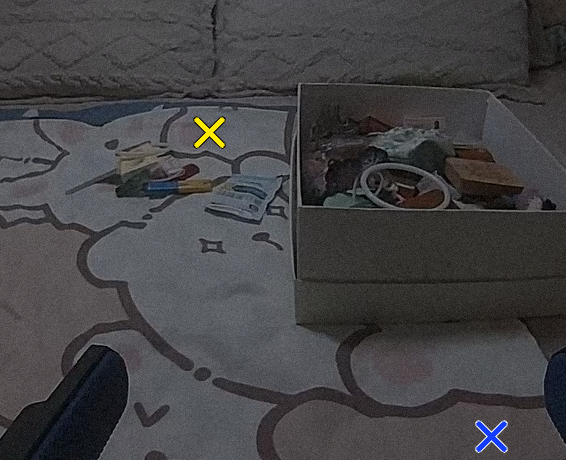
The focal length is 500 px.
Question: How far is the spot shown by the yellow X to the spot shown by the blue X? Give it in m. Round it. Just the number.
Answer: 0.55

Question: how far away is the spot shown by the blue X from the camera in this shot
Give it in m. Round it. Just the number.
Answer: 0.30

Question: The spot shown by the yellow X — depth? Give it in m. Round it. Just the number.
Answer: 0.71

